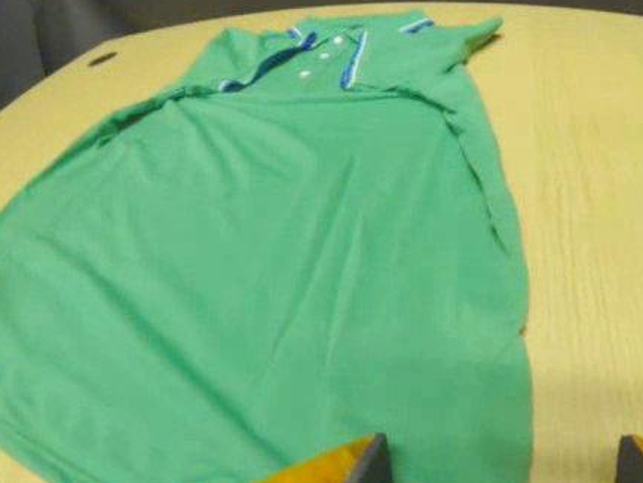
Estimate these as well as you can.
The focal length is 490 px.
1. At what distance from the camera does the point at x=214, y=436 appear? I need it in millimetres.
185 mm.
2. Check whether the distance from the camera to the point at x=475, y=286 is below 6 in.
No.
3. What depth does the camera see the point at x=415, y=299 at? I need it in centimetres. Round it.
21 cm.
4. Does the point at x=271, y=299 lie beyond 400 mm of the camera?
No.
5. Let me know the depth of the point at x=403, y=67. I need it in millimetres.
382 mm.
